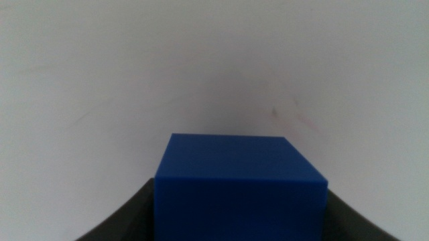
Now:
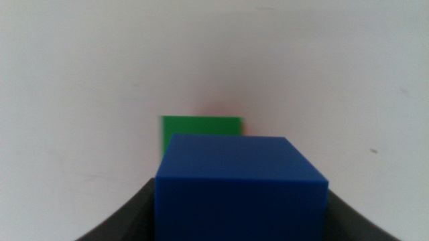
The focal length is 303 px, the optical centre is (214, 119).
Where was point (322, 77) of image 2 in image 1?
out of view
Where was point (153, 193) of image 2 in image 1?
on the gripper
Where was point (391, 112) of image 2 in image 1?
[74, 209]
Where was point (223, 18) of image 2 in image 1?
out of view
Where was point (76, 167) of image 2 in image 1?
out of view
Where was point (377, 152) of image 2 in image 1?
out of view
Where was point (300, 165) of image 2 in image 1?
on the gripper
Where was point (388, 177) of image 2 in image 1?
out of view
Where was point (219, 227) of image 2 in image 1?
moved
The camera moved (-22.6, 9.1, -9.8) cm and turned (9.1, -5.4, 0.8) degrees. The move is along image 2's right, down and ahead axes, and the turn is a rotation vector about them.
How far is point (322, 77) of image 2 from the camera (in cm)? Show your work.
Same point in image 1: out of view, so can't triangulate
Estimated depth ~ 27.8 cm
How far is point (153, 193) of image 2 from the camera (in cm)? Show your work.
Same point in image 1: it moves with the camera, so can't triangulate
Estimated depth ~ 10.2 cm
